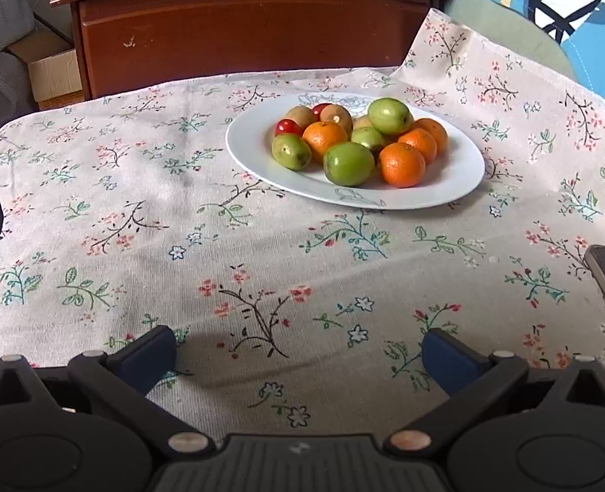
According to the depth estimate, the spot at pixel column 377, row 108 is 25.6 cm from the camera.
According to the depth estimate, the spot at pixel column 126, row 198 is 23.7 cm from the camera.
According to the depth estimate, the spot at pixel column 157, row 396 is 13.2 cm from the camera.
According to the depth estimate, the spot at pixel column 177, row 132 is 31.2 cm from the camera.
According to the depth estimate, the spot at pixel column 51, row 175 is 26.5 cm from the camera.
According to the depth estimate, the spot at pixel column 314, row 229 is 21.0 cm from the camera.
